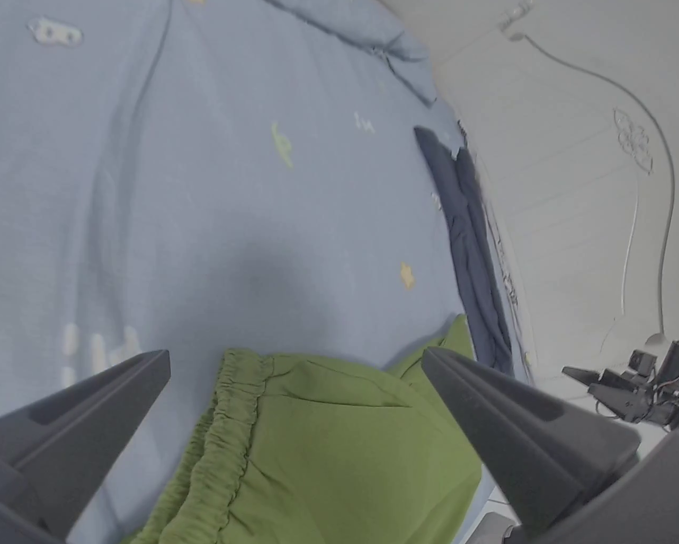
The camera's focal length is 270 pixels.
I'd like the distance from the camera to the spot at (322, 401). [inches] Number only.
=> 7.5
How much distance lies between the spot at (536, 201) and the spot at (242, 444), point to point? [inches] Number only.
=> 39.4
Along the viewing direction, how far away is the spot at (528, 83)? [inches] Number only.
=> 29.8
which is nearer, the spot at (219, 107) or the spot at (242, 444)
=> spot at (242, 444)
